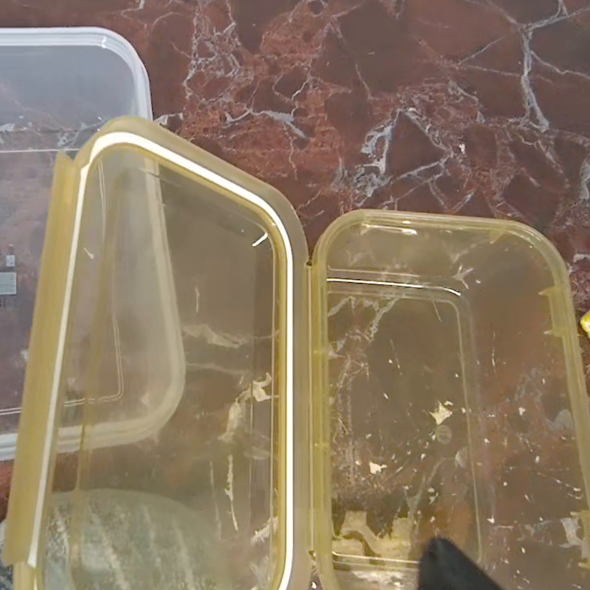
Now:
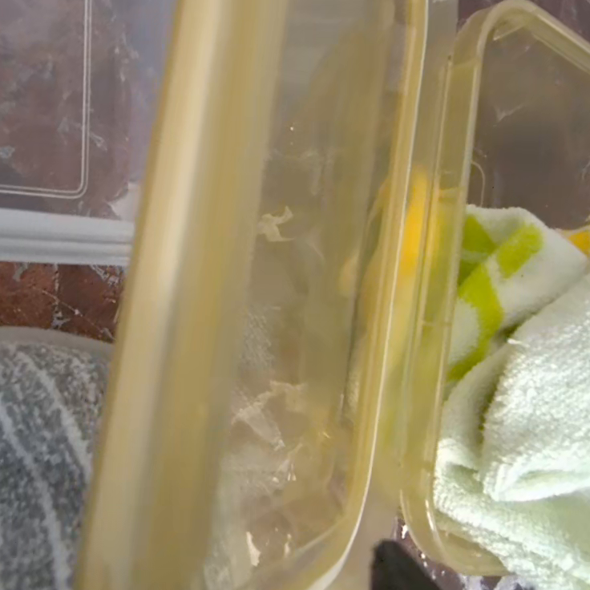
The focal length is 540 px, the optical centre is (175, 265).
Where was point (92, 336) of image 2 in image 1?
[138, 490]
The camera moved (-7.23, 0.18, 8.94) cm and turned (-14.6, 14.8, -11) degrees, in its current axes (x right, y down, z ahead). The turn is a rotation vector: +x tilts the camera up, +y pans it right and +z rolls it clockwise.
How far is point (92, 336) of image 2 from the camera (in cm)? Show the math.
Same point in image 1: (138, 490)
Lens distortion: small, but non-square pixels can throw off triangulation
Depth ≈ 17.3 cm
